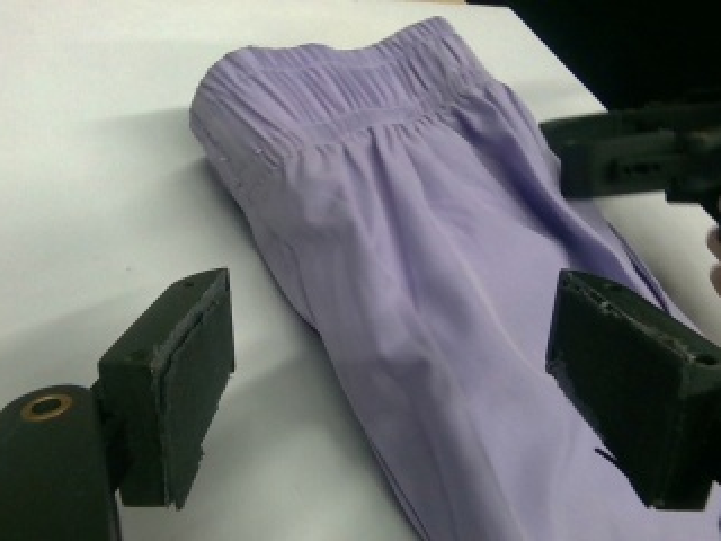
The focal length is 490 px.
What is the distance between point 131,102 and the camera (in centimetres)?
17.4

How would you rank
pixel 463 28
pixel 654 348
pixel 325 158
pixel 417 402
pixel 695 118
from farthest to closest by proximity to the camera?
pixel 463 28 > pixel 695 118 > pixel 325 158 > pixel 417 402 > pixel 654 348

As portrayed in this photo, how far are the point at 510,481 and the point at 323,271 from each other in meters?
0.076

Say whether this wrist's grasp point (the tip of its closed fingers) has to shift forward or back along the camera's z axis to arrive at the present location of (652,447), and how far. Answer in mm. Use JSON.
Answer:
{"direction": "back", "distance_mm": 39}

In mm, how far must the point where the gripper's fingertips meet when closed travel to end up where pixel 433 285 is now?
29

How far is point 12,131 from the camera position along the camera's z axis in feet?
0.477

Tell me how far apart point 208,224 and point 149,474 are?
106 millimetres

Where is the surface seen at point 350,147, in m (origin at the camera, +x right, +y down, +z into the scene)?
(-0.003, -0.036, 0.145)

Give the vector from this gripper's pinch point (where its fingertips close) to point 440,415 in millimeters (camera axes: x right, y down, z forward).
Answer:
(9, 22, -13)

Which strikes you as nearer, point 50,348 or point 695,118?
point 50,348

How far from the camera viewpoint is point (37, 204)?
137 mm

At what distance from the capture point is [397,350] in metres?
0.107

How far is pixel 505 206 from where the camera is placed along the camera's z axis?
0.185 m

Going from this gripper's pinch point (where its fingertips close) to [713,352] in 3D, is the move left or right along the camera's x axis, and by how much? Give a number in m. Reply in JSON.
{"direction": "right", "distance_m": 0.043}

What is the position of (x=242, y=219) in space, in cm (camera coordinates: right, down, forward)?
(-4.1, -1.8, 16.8)

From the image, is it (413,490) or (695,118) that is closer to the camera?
(413,490)

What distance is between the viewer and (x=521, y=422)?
0.142 metres

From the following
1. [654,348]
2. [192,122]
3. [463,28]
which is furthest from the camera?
[463,28]

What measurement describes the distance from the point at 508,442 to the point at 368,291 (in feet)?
0.201

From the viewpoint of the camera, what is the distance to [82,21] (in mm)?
184

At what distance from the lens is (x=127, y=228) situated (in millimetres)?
146

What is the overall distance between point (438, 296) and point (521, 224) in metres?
0.068

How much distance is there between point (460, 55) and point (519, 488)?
0.156 meters

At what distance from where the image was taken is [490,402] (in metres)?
0.135

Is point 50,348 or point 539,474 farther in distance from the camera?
point 539,474

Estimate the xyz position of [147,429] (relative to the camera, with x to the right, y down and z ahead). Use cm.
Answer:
(-2.9, 2.1, 6.5)

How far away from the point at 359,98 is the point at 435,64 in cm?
4.3
